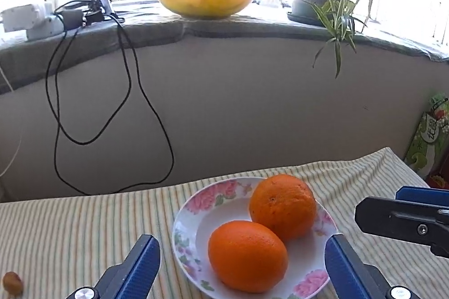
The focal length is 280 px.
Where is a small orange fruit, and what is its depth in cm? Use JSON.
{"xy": [246, 255], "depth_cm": 22.4}
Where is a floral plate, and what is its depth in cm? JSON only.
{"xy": [221, 202], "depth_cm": 32.9}
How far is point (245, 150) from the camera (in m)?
0.61
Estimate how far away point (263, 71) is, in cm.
51.7
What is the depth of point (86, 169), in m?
0.51
